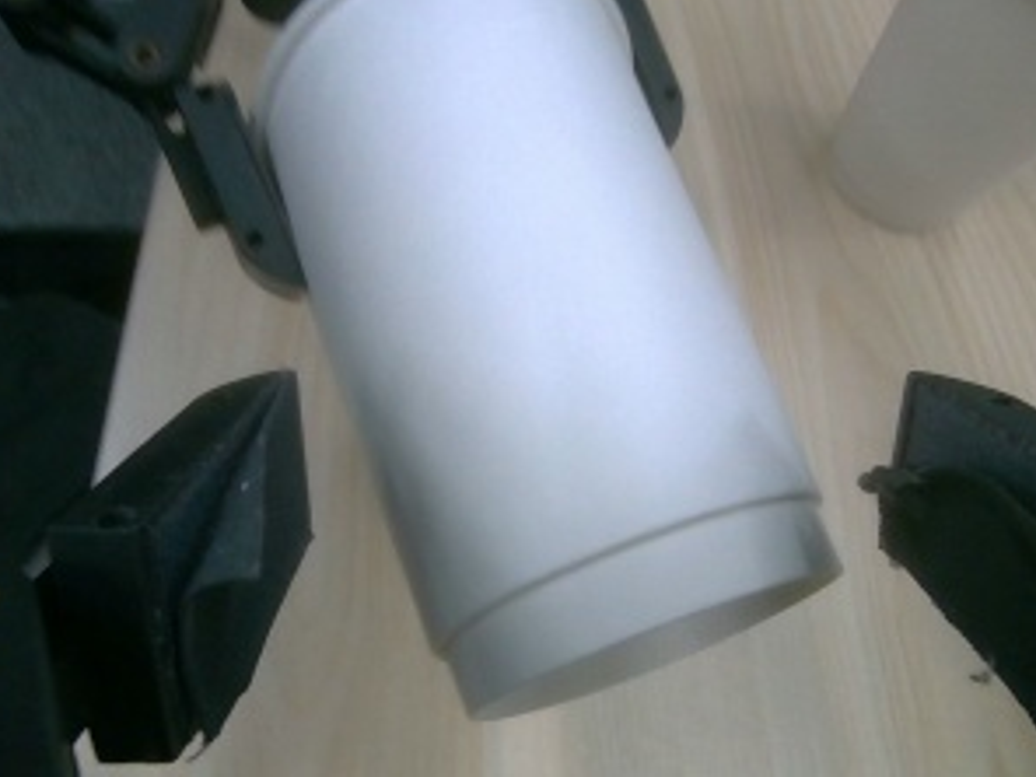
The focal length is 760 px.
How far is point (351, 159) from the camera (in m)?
0.122
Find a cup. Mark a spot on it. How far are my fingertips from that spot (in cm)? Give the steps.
Where the fingertips would meet: at (587, 401), depth ≈ 11.2 cm
Cup: at (540, 337), depth ≈ 10.6 cm
Forward = object depth − fingertip depth = 10.6 − 11.2 = -0.6 cm
Right of the fingertips ≈ -0.7 cm
Down from the fingertips ≈ -0.9 cm
Distance = √(forward² + right² + down²) = √((-0.6)² + (-0.7)² + (-0.9)²) = 1.3 cm
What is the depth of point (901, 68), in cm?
25.7
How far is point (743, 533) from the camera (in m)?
0.099
